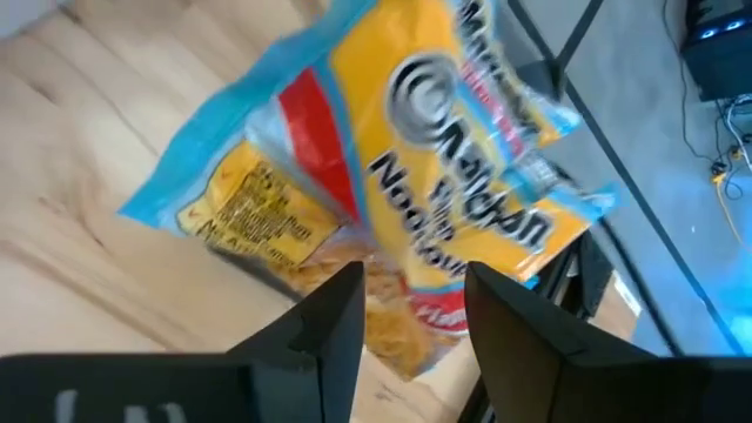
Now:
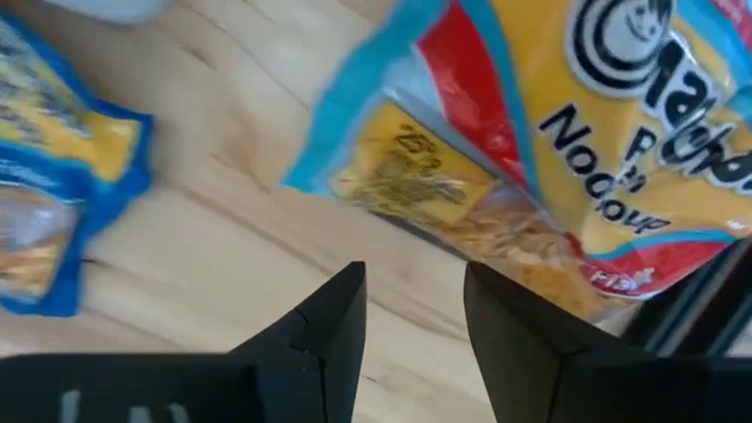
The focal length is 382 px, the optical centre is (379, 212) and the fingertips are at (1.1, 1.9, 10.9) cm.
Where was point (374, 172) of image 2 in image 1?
[225, 206]
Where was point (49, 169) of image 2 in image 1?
out of view
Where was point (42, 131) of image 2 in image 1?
out of view
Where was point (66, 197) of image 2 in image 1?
out of view
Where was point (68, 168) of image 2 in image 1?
out of view
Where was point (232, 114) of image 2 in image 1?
[72, 157]
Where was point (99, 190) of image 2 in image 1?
out of view
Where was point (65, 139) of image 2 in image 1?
out of view
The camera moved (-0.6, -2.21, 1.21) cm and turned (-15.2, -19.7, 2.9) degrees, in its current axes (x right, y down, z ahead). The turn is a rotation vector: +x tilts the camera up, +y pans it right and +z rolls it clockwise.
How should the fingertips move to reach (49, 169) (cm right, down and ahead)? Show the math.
Match in image 1: out of view, so can't triangulate
Estimated depth ≈ 15.8 cm
Right of the camera ≈ -13.9 cm
Down from the camera ≈ -1.8 cm
Offset = (right, down, depth) - fingertips = (-13.9, -1.8, 15.8) - (1.1, 1.9, 10.9) = (-15.0, -3.7, 4.9) cm
Is that point where the fingertips would close? no
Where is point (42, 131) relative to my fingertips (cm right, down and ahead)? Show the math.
Match in image 1: out of view, so can't triangulate
Estimated depth ≈ 15.4 cm
Right of the camera ≈ -13.8 cm
Down from the camera ≈ -3.4 cm
Offset = (right, down, depth) - fingertips = (-13.8, -3.4, 15.4) - (1.1, 1.9, 10.9) = (-14.9, -5.3, 4.5) cm
Is that point where the fingertips would close? no
